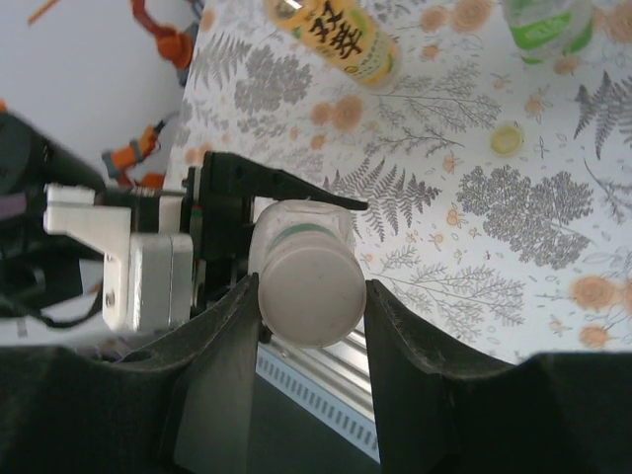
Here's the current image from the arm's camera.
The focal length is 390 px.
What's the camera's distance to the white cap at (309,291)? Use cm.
13.9 centimetres.
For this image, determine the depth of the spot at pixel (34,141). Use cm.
18.6 centimetres.
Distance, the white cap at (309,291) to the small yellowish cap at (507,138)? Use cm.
33.6 centimetres.
